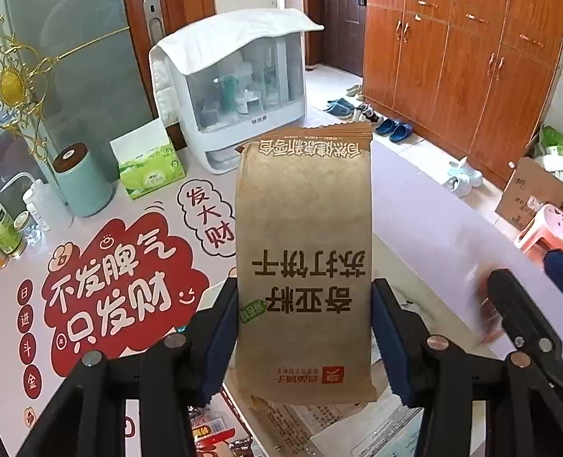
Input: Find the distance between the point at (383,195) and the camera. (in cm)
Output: 51.8 centimeters
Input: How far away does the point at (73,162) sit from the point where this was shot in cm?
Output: 47.2 centimeters
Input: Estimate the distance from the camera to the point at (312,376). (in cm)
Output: 10.8 centimeters
